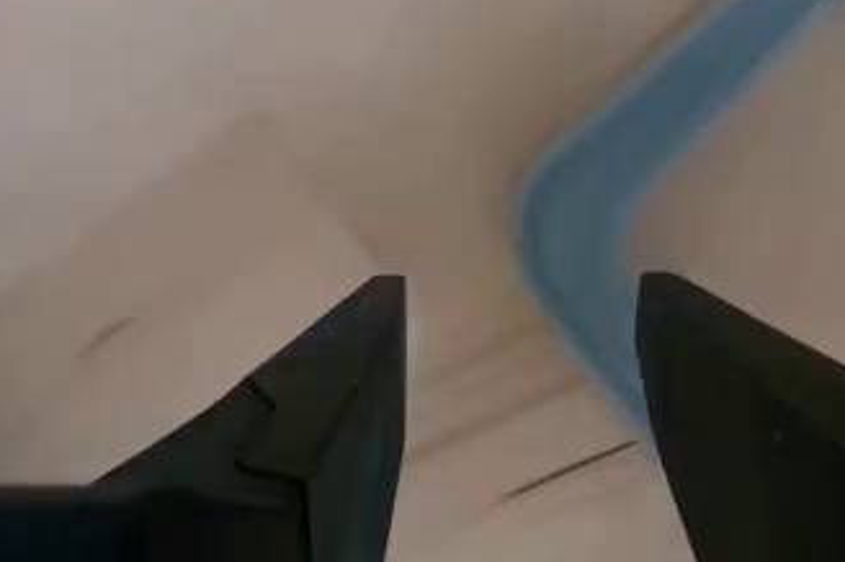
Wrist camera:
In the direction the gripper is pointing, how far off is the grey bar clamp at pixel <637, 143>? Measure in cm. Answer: approximately 2.3 centimeters
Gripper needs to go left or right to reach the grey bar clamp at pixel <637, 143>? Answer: right
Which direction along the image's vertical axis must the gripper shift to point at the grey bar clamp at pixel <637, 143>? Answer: up
